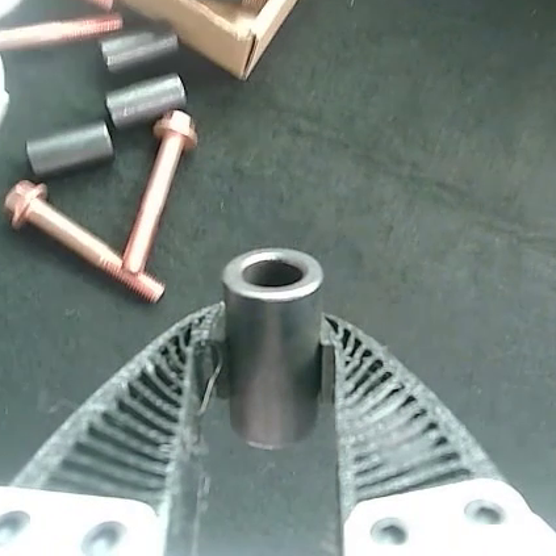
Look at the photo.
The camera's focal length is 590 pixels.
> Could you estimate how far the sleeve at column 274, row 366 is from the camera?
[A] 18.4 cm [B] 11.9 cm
[B] 11.9 cm
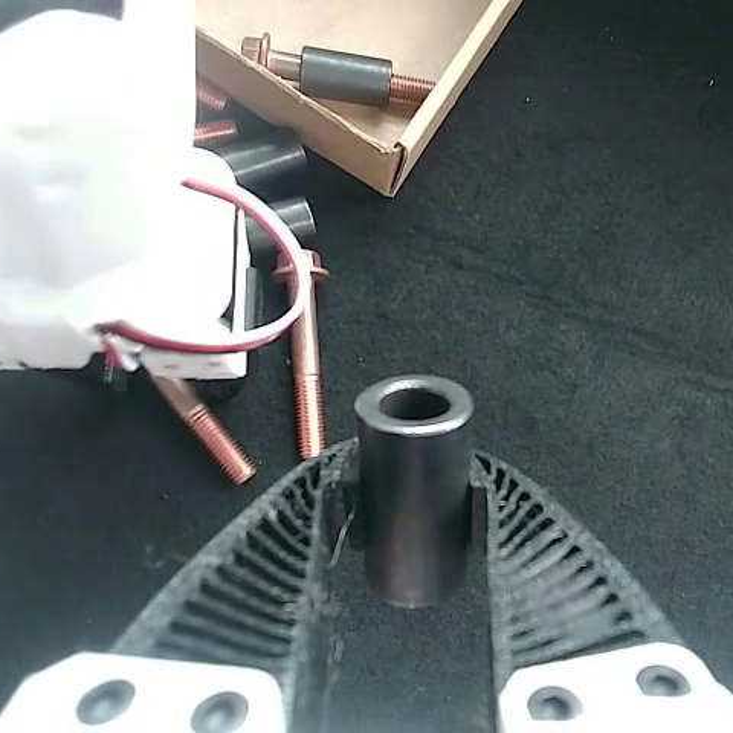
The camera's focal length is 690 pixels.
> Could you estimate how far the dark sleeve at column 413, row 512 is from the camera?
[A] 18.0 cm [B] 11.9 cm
[B] 11.9 cm
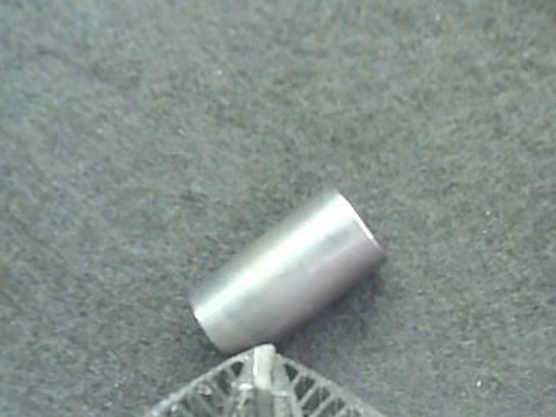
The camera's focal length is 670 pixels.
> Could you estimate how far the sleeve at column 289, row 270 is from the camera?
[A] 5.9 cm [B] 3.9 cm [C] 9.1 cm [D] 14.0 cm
[D] 14.0 cm
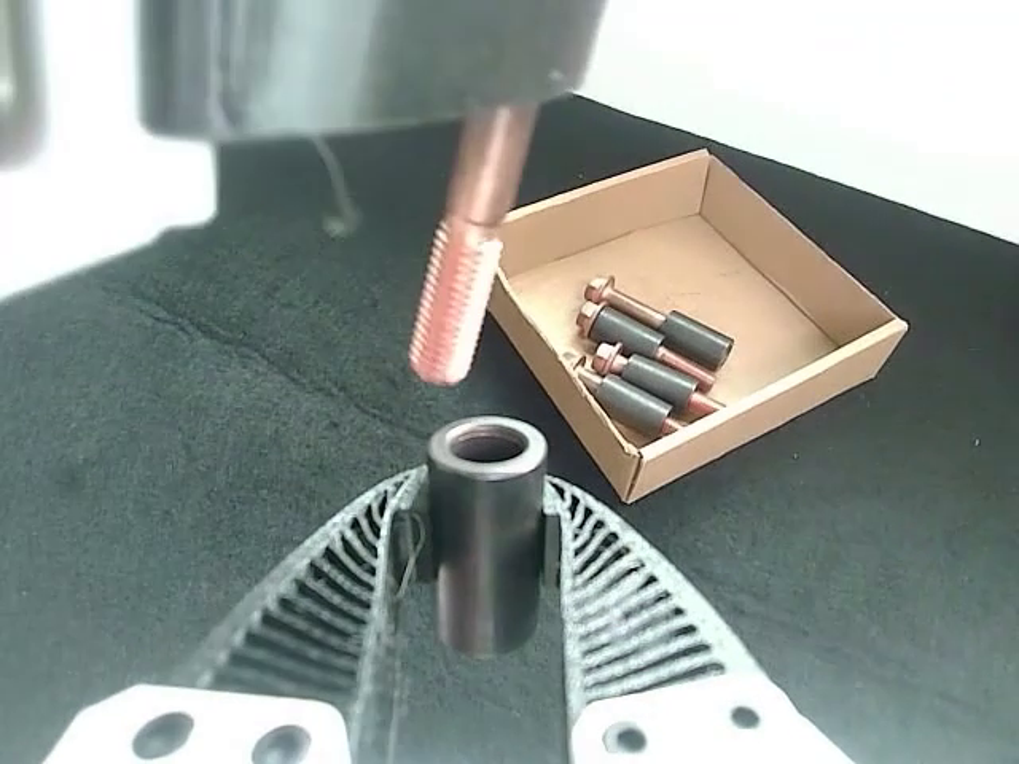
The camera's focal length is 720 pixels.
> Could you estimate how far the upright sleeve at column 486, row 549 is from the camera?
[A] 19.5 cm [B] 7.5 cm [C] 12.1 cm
[C] 12.1 cm
